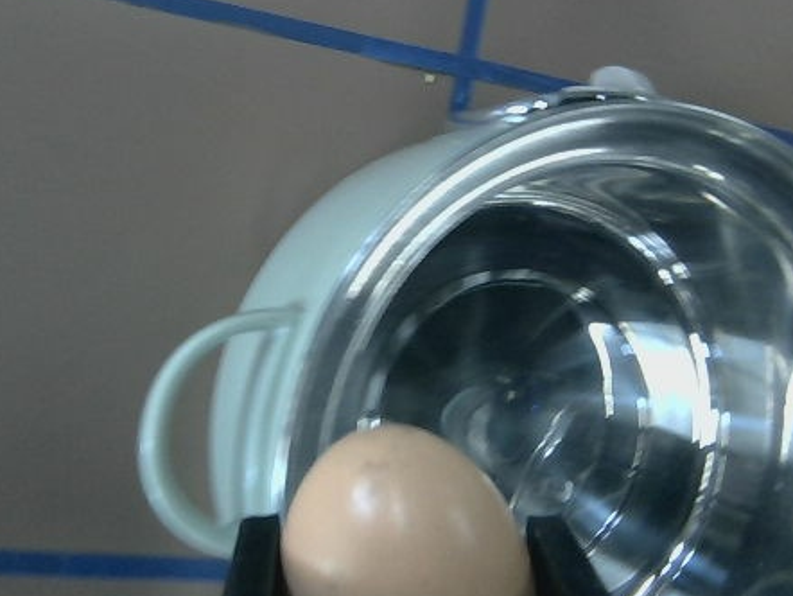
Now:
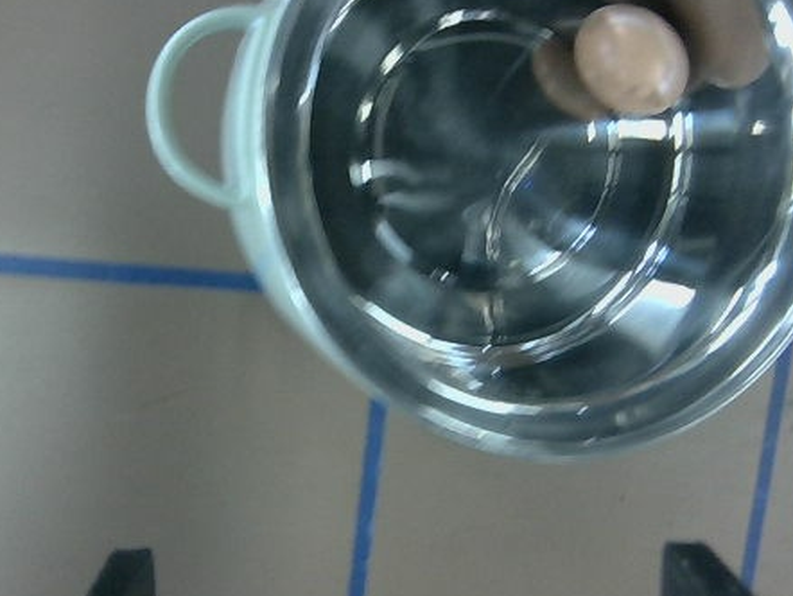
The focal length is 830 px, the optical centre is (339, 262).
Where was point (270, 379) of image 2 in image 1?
out of view
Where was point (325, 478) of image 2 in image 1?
out of view
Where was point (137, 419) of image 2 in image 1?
out of view
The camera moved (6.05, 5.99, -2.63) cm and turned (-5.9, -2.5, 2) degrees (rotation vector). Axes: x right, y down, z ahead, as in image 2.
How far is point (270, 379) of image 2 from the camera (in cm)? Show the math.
Same point in image 1: out of view, so can't triangulate
Depth by eye ~ 42.1 cm
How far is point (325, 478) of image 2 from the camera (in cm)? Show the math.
Same point in image 1: out of view, so can't triangulate
Depth by eye ~ 43.3 cm
